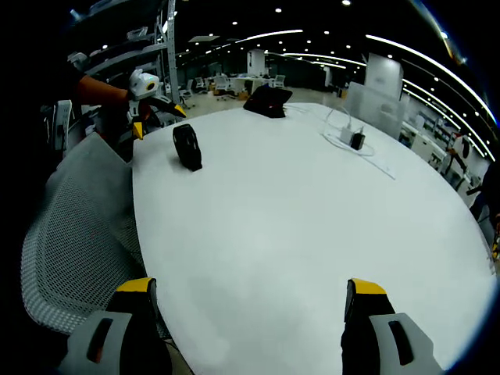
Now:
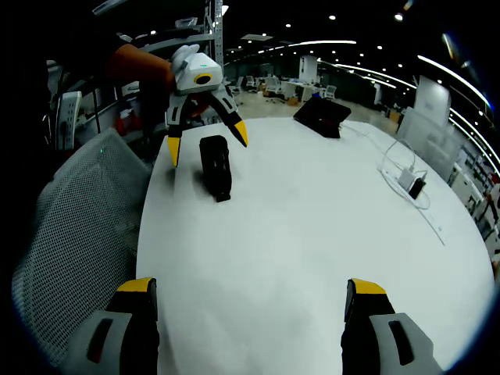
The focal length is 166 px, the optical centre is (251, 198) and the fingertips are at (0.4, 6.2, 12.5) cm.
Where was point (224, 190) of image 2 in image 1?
[196, 162]
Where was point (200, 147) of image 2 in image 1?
[173, 134]
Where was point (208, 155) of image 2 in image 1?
[180, 139]
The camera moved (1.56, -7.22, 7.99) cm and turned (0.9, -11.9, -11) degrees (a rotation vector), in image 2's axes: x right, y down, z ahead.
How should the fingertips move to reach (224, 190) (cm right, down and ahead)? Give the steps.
Match in image 1: (196, 162)
Lens distortion: too large to triangulate
Depth ≈ 27.5 cm
Right of the camera = (x - centre x) · depth / focal length = (224 - 251) · 27.5 / 166 = -4.5 cm
Down from the camera = (y - centre y) · depth / focal length = (190 - 198) · 27.5 / 166 = -1.3 cm
Offset = (right, down, depth) - fingertips = (-4.5, -1.3, 27.5) - (0.4, 6.2, 12.5) = (-4.9, -7.5, 15.0) cm
If I closed now, would that point be between the fingertips? no
